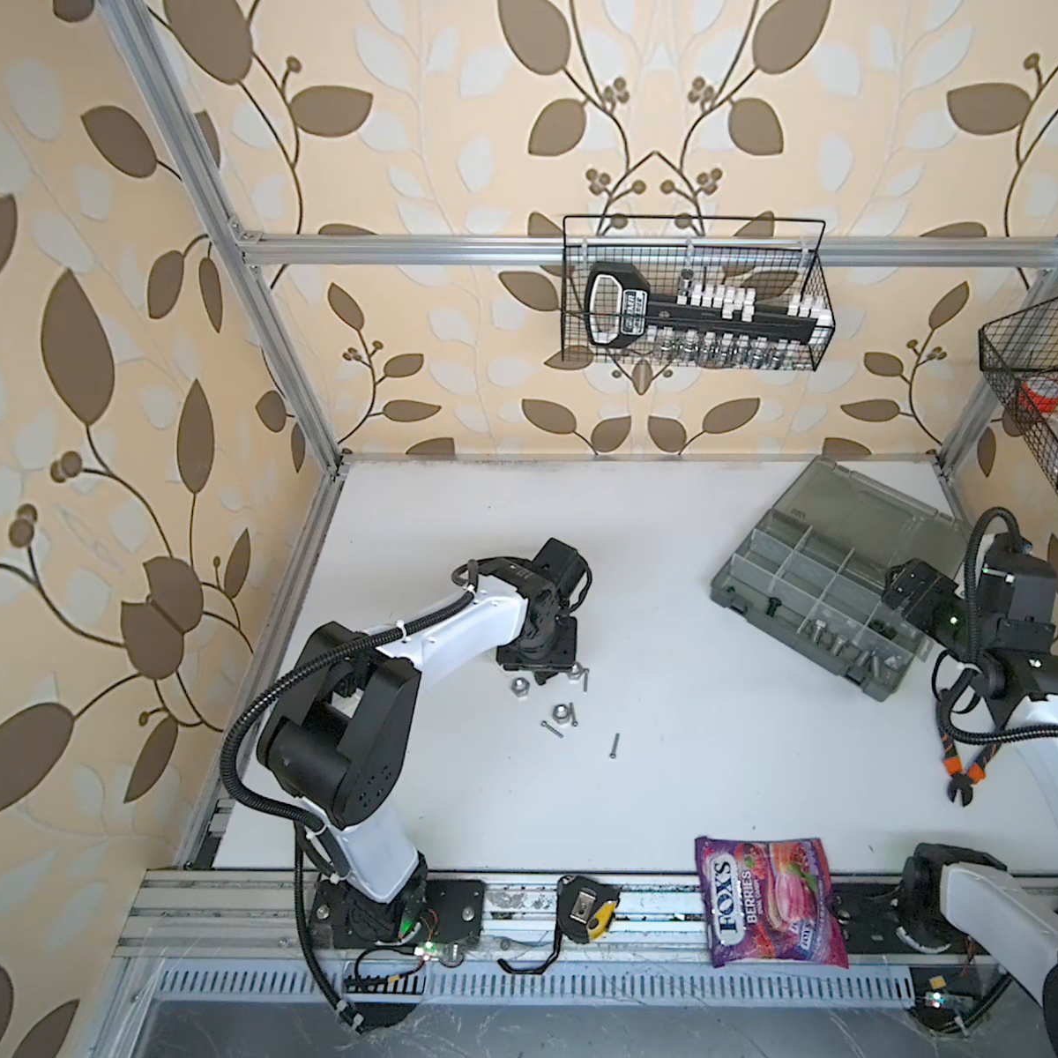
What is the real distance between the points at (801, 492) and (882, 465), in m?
0.18
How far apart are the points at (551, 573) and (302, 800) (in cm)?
35.0
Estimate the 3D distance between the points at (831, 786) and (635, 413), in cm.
68.5
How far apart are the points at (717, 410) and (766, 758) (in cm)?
60.3
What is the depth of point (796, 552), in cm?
102.7
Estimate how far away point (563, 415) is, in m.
1.19
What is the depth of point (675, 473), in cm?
122.1
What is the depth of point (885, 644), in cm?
92.6
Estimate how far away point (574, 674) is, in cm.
94.6
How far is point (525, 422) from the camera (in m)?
1.20
